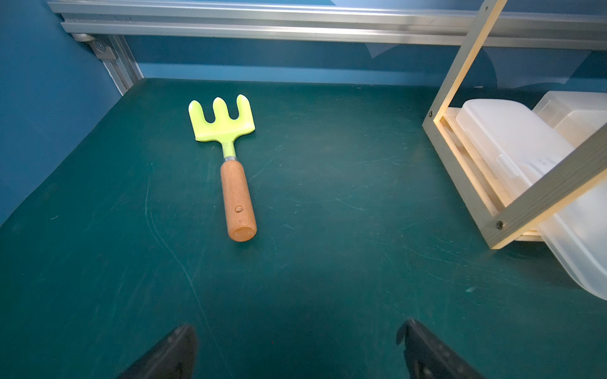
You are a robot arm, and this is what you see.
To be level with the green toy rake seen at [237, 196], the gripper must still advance 9.4cm.
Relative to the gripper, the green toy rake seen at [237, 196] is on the left.
